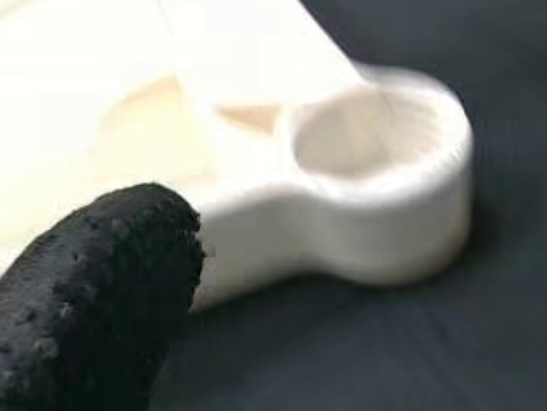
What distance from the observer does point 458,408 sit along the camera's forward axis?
0.164 metres

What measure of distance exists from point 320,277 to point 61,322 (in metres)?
0.135

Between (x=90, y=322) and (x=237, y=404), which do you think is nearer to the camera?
(x=90, y=322)

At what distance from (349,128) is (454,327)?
6.9cm

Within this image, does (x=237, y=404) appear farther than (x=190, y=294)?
Yes

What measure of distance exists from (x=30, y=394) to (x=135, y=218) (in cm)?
2.8

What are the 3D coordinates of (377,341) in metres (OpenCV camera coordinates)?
(0.026, 0.035, 0.182)

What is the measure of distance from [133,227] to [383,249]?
11.7cm

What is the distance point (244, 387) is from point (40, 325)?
119mm

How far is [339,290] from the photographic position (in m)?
0.197

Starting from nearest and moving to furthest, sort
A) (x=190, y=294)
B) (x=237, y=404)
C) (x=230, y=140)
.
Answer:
(x=190, y=294), (x=237, y=404), (x=230, y=140)

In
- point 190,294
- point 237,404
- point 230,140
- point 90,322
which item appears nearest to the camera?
point 90,322

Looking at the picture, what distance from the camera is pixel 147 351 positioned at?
0.086m

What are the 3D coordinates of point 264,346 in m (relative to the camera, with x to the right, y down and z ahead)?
(-0.002, 0.036, 0.189)

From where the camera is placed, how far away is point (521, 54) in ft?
0.814

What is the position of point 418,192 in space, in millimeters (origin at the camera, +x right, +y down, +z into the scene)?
(39, -3, 188)

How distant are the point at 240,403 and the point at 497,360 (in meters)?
0.063

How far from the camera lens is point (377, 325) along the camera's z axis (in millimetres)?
185

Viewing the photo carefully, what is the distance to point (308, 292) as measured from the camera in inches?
7.81

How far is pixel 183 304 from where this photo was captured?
0.325ft

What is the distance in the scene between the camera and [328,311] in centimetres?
19.2

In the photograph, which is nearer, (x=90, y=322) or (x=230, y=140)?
(x=90, y=322)

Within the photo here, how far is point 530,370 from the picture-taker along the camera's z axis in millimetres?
166
